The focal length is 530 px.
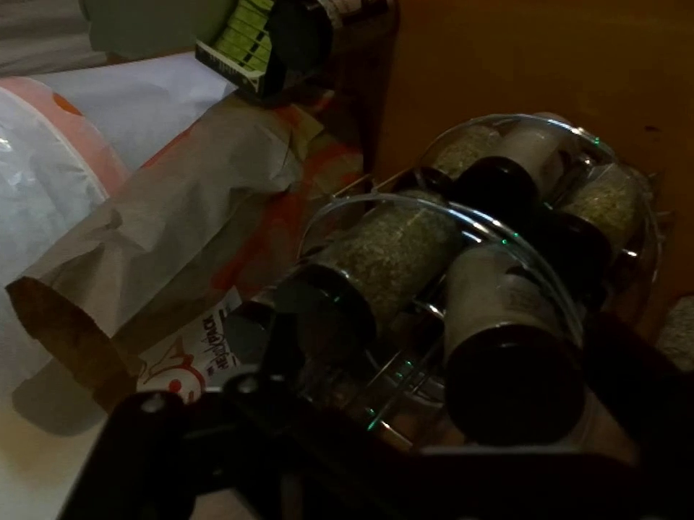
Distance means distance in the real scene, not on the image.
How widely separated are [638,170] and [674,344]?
10.6 cm

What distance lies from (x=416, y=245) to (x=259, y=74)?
211mm

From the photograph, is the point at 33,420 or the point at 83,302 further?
the point at 33,420

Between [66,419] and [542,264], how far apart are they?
1.381 feet

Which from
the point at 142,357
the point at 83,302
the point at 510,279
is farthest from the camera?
the point at 142,357

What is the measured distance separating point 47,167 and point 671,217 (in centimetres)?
41.7

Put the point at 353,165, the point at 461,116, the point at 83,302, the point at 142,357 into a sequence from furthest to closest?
the point at 353,165, the point at 461,116, the point at 142,357, the point at 83,302

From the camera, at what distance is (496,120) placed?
0.353 metres

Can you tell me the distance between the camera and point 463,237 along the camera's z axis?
0.256 m

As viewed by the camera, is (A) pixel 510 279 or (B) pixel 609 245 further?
(B) pixel 609 245

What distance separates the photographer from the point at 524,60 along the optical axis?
1.146ft

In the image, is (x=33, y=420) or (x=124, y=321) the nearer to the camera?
(x=124, y=321)

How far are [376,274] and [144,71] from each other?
35.3cm

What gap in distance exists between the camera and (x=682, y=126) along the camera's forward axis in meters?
0.312

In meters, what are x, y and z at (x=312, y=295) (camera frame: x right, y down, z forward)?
(-0.014, 0.014, 0.212)

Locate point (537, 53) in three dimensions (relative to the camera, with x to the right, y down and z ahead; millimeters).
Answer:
(122, -132, 342)

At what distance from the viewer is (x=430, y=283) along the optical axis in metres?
0.246

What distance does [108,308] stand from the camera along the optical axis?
27.7 cm

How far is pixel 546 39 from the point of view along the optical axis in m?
0.334

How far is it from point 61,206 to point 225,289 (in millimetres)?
145

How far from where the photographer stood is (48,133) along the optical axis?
1.240 feet

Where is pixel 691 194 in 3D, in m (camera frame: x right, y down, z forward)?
(0.210, -0.040, 0.326)

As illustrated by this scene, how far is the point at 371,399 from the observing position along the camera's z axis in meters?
0.308
